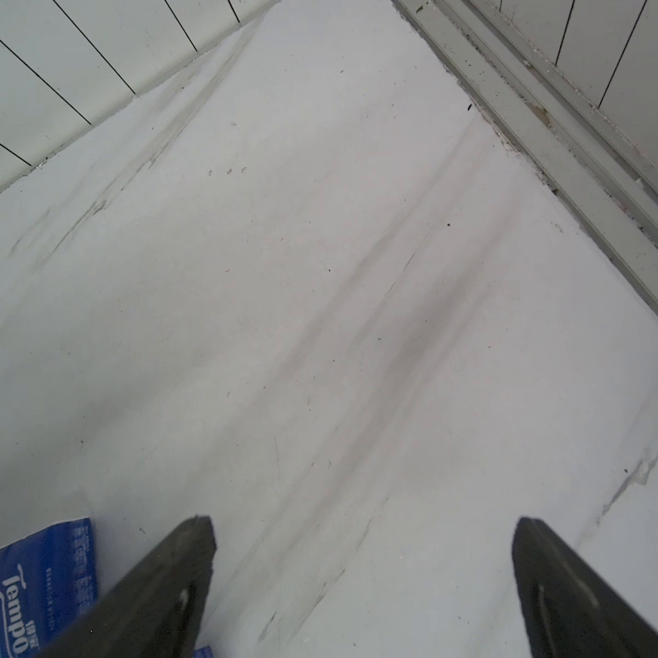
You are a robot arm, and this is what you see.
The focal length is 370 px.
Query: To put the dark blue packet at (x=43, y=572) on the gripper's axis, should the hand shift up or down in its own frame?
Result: Down.
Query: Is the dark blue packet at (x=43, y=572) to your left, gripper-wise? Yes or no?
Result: Yes.
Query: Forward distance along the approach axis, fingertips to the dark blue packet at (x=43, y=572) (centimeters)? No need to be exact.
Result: 7 cm.
